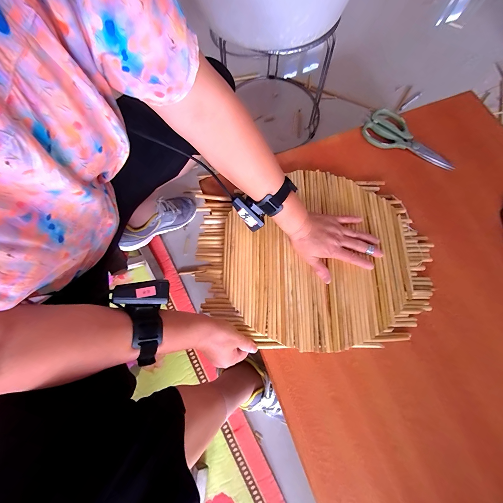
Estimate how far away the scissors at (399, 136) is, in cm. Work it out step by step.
Edges: (361, 132), (454, 167)
True size across the view ≈ 22.1 cm
Size in pixels = sqrt((454 - 361)^2 + (167 - 132)^2) = 99 px
Focal length ≈ 240 px
Depth = focal length * true size / size in pixels = 240 * 22.1 / 99 = 53.6 cm
